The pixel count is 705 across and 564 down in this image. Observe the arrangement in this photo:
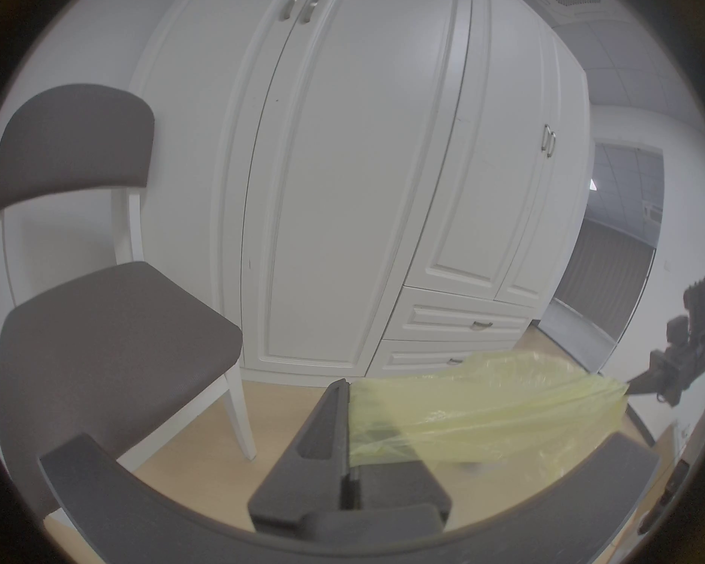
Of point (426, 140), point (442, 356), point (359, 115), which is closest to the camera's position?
point (359, 115)

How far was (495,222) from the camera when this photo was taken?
0.48m

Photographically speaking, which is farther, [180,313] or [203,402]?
[180,313]

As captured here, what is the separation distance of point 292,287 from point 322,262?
0.307 feet

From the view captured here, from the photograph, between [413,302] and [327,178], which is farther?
[413,302]

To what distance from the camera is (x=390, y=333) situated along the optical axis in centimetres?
56.9

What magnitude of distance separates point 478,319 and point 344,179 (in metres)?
0.64

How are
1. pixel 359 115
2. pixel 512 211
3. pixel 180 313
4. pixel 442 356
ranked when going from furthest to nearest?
pixel 442 356, pixel 512 211, pixel 359 115, pixel 180 313

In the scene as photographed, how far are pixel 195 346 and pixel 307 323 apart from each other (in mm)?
337

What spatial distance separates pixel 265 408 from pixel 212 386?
42.3 cm

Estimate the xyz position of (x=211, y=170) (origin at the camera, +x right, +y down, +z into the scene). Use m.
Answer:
(-0.281, -0.226, 0.305)

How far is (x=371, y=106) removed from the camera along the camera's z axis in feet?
1.02

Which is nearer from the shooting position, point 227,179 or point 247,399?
point 227,179

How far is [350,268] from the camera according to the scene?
45.5cm

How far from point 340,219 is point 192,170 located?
13.14 inches

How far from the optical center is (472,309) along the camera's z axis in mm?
597

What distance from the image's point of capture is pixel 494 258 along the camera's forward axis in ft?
1.74

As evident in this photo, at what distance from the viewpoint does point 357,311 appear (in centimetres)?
51.3

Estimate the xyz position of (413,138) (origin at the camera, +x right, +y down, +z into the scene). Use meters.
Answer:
(0.132, -0.308, 0.351)

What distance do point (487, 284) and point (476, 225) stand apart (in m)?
0.22

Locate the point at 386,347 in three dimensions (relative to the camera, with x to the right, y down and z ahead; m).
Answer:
(0.106, 0.206, 0.592)

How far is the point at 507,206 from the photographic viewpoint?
1.510 ft

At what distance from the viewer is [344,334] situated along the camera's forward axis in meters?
0.54
